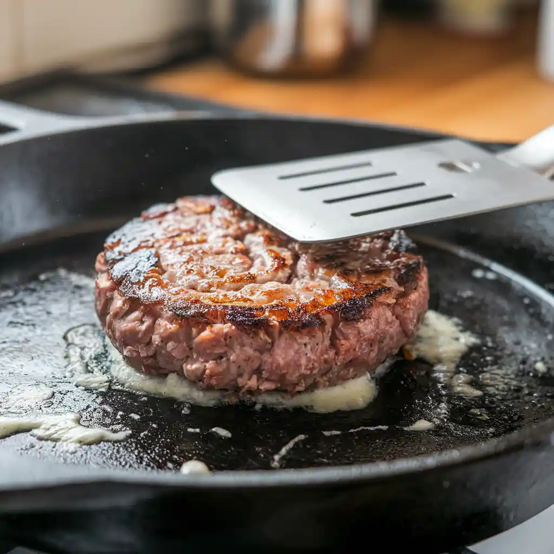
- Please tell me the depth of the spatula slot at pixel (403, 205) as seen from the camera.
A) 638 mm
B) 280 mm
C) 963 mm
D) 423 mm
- D
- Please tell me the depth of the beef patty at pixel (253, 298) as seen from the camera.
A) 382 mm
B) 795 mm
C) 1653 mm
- A
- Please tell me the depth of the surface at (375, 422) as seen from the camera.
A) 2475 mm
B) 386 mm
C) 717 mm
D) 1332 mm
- B
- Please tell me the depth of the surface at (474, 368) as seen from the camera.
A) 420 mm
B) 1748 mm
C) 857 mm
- A
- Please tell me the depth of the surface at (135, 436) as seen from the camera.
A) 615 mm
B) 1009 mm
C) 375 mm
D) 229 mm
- C
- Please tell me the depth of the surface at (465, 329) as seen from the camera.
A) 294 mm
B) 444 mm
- B
